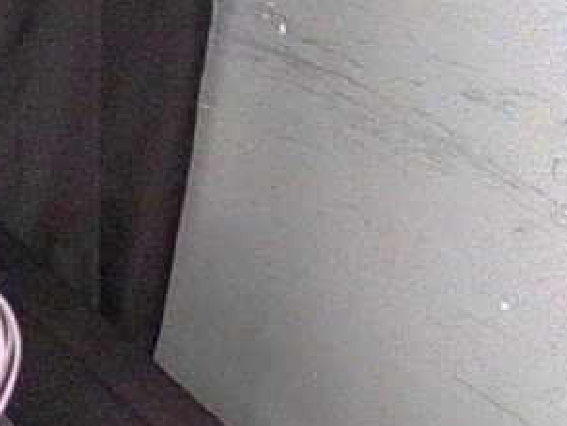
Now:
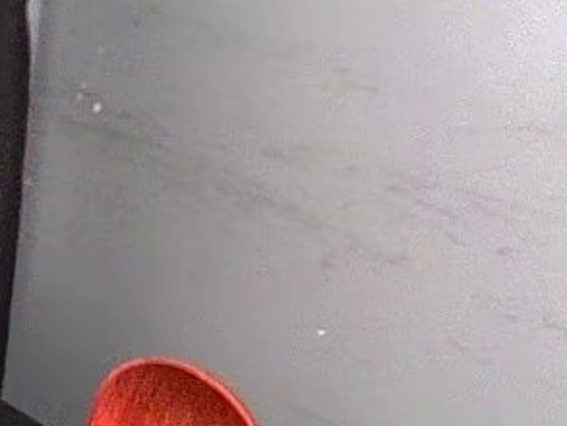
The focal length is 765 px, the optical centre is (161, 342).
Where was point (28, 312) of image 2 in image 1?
[193, 242]
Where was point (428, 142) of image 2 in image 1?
out of view
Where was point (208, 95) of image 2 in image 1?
[406, 22]
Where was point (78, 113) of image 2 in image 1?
[261, 33]
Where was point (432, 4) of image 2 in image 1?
out of view
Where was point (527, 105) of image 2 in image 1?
out of view
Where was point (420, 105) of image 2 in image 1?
out of view
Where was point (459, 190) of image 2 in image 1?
out of view
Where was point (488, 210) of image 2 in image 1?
out of view
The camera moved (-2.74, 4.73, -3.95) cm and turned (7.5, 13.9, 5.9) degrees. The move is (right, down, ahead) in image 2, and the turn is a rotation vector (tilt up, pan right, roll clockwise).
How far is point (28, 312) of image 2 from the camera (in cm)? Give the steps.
Same point in image 1: (193, 242)
Lens distortion: small
Corrected for the turn = (193, 242) rotated by (-7.5, -13.9, -5.9) degrees = (0, 349)
Parallax in y = 349 - 312 = 37 px
Pixels from centre = 349 - 342 = 7 px
Depth = (focal length · move down - pixels from centre · move ahead) / parallax = (765 · 4.73 - 7 · (-3.95)) / 37 = (3618.45 - (-27.65)) / 37 = 3646.1 / 37 = 98.5 cm
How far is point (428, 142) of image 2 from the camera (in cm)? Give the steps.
Same point in image 1: out of view, so can't triangulate
Depth by eye ≈ 66.3 cm
